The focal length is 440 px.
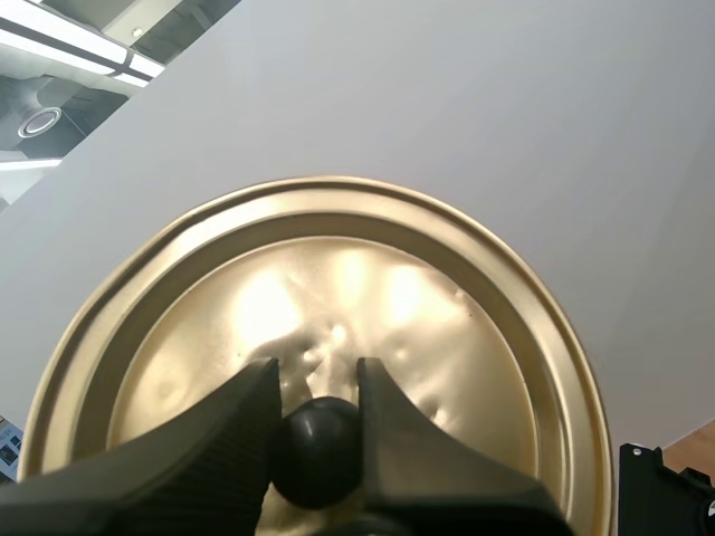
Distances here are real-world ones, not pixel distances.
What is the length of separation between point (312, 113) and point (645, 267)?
1.442ft

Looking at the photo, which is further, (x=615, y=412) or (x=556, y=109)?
(x=615, y=412)

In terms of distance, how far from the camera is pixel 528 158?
48.2cm

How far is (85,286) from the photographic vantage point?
0.476 metres

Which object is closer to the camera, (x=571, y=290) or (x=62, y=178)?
(x=62, y=178)

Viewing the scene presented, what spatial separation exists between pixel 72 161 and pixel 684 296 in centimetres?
73.0

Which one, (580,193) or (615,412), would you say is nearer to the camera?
(580,193)

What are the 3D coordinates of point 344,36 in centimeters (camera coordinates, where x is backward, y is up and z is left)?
(-43.3, 23.2, 2.1)

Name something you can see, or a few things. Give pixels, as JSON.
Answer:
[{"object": "lid", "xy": [334, 292]}]

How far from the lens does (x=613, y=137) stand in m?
0.482

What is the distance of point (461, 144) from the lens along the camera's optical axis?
472mm

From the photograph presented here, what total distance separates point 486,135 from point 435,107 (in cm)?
6.5

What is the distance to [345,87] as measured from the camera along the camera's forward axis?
44.6 cm

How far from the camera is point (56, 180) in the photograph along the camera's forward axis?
44.4cm

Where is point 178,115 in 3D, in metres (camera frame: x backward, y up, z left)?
(-0.439, 0.154, 0.190)

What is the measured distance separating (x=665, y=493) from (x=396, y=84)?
1.506 feet

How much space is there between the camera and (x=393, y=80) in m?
0.448

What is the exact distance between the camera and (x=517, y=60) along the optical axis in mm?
452
